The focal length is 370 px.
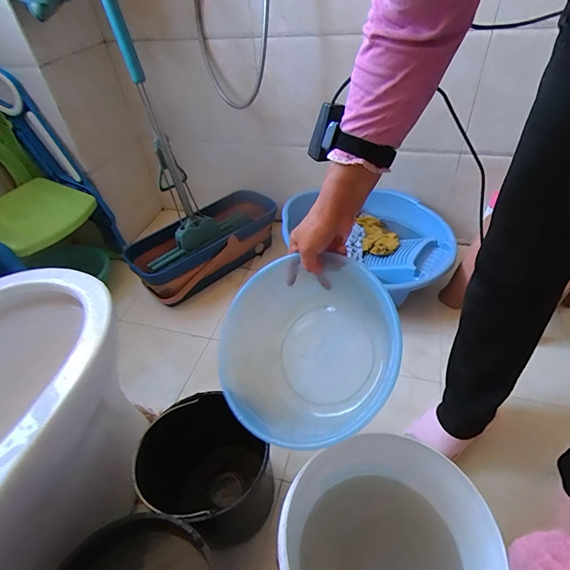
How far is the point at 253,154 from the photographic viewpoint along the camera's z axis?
4.119ft

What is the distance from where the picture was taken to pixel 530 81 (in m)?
0.877

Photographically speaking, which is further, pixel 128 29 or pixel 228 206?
pixel 228 206

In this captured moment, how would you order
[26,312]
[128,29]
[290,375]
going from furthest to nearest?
[128,29] → [26,312] → [290,375]

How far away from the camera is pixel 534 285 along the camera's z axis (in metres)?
0.535

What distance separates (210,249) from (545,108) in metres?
0.852

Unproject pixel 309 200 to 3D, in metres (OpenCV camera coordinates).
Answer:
(0.080, -0.268, 1.183)

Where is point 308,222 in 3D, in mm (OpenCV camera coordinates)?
(32, -84, 496)

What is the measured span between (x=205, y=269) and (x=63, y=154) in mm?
626

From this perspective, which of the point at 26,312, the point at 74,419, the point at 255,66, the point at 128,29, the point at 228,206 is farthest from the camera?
the point at 228,206

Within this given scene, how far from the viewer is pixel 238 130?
120.5cm

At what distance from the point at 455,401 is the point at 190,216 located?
889 mm

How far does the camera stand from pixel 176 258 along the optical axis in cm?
114.8

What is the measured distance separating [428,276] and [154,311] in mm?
777

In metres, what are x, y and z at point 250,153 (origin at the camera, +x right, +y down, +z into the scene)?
(-0.115, -0.443, 1.250)

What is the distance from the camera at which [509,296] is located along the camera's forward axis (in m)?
0.550

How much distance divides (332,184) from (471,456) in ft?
2.401

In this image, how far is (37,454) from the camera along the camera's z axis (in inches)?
17.08

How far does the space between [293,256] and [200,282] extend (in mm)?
674

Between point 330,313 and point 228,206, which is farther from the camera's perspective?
point 228,206

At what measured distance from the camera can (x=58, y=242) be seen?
1007 mm

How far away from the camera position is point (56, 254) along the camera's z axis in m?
1.028

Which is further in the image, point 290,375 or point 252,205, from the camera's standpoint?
point 252,205
